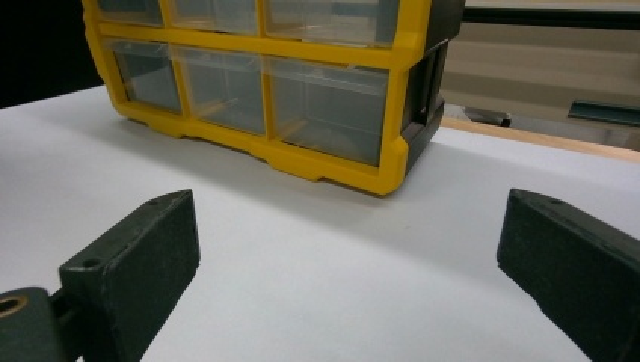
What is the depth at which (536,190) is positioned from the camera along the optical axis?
29.2 centimetres

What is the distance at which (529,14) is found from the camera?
90.4 centimetres

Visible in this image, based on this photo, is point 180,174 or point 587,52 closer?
point 180,174

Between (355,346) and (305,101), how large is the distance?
20.0 centimetres

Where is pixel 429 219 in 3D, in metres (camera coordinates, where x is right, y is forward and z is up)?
(0.087, 0.257, -0.030)

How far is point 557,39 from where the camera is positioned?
108.5 cm

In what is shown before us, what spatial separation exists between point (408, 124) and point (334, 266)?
0.436 ft

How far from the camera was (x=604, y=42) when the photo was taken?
1.035 metres

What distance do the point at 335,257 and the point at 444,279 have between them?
0.071m

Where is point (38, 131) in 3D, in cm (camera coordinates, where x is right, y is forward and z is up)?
(-34.9, 40.4, 6.2)

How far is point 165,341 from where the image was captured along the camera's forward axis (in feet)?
0.562

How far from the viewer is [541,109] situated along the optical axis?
1213mm

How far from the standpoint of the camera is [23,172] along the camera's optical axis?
1.050ft

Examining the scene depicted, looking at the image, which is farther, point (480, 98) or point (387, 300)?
point (480, 98)

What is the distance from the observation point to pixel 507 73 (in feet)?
3.949

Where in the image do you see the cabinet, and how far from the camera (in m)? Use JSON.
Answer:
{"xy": [302, 97], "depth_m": 0.289}

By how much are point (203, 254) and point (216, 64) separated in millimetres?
179

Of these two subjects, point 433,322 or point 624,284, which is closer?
point 624,284
